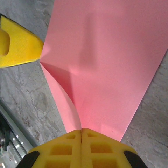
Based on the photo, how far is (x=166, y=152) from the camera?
0.092 metres

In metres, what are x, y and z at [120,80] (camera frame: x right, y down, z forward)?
(0.029, -0.002, 0.110)

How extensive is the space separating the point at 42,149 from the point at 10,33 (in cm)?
13.3

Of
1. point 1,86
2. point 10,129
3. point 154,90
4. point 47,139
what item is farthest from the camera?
point 1,86

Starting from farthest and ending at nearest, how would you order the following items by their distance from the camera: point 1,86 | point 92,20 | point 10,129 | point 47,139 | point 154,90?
point 1,86
point 10,129
point 47,139
point 92,20
point 154,90

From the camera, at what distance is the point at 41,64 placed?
0.144 m

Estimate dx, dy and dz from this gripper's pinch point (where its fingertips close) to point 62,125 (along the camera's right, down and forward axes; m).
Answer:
(-0.025, 0.017, 0.079)

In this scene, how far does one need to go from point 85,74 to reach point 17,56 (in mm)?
80

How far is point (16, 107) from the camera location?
0.929 feet

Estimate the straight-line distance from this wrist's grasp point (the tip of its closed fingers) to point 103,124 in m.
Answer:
0.036

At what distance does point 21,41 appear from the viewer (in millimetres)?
144

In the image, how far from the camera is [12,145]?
322mm

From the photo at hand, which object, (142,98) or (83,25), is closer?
(142,98)

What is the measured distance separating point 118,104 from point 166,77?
4.0 cm

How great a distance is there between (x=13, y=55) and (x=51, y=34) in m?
0.049

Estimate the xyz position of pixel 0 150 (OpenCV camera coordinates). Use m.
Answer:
(-0.231, 0.182, 0.365)

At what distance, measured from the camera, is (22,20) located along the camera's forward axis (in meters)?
0.240

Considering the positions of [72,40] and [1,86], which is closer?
[72,40]

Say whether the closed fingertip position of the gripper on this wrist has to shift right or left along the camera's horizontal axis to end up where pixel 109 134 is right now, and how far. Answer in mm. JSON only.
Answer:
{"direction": "right", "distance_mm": 24}

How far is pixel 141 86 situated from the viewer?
0.100 meters

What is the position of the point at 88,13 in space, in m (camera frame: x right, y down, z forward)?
(0.004, -0.062, 0.120)

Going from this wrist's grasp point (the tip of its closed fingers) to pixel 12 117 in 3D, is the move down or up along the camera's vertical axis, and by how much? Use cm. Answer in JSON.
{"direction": "down", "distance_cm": 4.1}

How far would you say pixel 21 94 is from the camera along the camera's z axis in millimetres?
262

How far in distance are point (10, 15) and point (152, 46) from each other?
30.2 cm

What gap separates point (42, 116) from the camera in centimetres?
20.8

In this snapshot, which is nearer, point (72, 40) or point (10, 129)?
point (72, 40)
